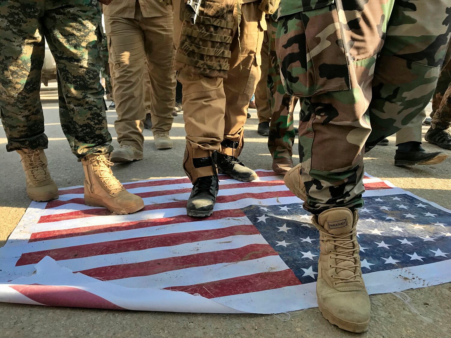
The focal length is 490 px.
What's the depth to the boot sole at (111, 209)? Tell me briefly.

Maybe 1.74 m.

